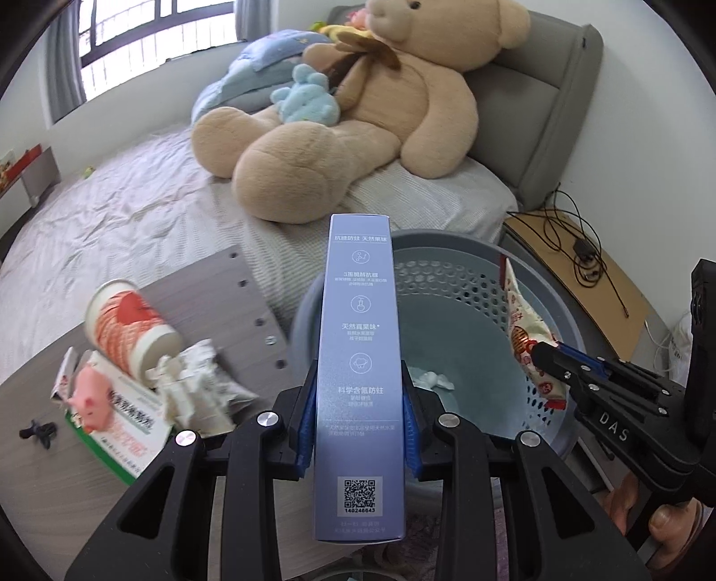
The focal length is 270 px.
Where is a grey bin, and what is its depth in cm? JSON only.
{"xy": [451, 297], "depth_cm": 33.2}
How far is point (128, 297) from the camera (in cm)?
16.6
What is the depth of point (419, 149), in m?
0.60
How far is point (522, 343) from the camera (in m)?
0.18
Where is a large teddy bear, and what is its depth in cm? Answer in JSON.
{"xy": [411, 107], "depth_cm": 59.2}
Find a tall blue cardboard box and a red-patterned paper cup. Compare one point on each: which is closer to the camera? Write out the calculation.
Tall blue cardboard box: at (359, 477), depth ≈ 7.8 cm
Red-patterned paper cup: at (123, 325), depth ≈ 14.9 cm
Depths: 7.8 < 14.9
Closer: tall blue cardboard box
